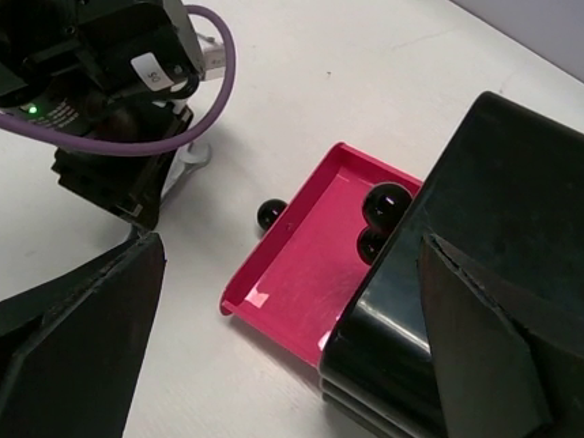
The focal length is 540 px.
[INFO] depth reading for the cabinet at (557, 248) (cm): 26.0
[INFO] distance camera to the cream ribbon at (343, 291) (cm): No cream ribbon in view
[INFO] the spot at (569, 238) z distance from camera (cm): 26.1
[INFO] round black knob visible: Yes
[INFO] the drawer at (319, 253) distance to camera (cm): 44.9
[INFO] sensor-to-spot at (257, 263) distance (cm): 43.0
